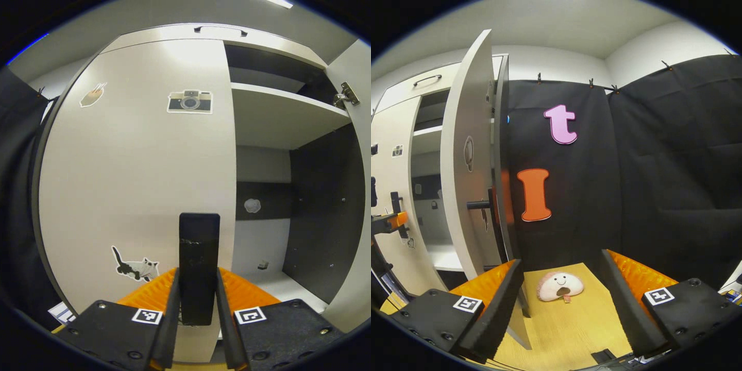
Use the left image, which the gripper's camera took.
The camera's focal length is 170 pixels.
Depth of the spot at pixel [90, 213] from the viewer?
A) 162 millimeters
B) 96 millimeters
A
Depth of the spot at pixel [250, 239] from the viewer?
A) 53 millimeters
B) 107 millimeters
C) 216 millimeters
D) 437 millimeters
D
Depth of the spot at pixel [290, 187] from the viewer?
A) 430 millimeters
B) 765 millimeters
A
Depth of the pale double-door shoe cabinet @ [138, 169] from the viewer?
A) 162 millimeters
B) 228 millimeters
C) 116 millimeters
A
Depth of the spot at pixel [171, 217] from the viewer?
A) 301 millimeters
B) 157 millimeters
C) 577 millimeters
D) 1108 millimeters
B
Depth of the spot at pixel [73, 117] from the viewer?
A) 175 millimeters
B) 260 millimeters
A
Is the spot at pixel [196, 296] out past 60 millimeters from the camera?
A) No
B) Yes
B
